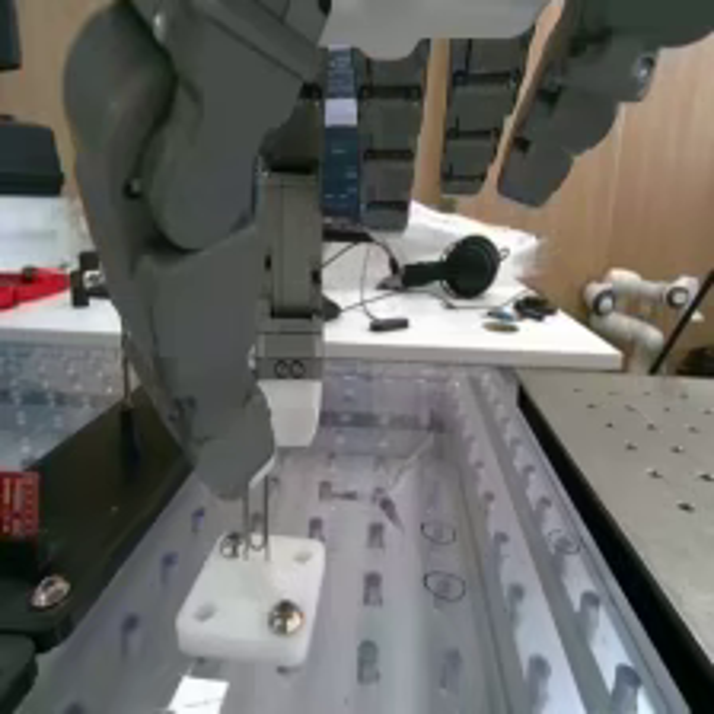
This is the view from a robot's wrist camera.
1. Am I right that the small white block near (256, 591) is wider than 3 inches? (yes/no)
no
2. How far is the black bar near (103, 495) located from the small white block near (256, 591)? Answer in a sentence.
Going straight from the black bar near (103, 495) to the small white block near (256, 591) covers 3.4 inches.
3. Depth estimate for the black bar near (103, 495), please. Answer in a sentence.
Looking through the camera, the black bar near (103, 495) is about 7.1 inches away.
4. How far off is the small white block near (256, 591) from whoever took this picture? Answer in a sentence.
The distance from the camera to the small white block near (256, 591) comes out to 5.5 inches.
